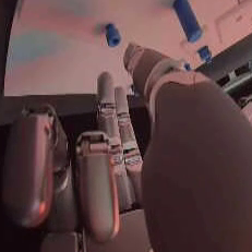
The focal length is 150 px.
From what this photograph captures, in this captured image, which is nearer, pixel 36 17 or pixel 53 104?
pixel 36 17

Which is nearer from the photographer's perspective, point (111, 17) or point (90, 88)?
point (111, 17)

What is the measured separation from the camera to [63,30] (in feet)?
0.385

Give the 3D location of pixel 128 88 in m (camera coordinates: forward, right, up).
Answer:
(0.311, 0.004, 0.063)

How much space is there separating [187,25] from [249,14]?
17.9 centimetres

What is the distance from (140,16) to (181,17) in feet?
0.138

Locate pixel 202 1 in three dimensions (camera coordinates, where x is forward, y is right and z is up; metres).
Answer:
(0.132, 0.085, 0.120)

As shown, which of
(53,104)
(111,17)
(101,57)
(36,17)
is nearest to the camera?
(36,17)

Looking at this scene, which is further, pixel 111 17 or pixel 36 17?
pixel 111 17

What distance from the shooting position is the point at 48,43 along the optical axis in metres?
0.123

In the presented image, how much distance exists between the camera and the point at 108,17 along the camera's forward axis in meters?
0.122

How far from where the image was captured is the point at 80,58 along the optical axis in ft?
0.549

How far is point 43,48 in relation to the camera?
126mm

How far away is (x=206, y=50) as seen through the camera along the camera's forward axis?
22.9cm

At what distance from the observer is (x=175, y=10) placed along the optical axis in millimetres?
121

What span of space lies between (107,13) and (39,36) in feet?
0.204

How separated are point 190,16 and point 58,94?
0.207 meters

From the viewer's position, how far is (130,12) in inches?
4.89

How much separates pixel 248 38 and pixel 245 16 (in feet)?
0.506

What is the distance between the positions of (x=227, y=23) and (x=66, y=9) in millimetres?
237

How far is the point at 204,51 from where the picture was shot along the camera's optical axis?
0.230 meters

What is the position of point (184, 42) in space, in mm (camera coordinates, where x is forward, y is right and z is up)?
(209, 90, 110)

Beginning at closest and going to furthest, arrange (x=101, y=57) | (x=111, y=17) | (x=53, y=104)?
1. (x=111, y=17)
2. (x=101, y=57)
3. (x=53, y=104)
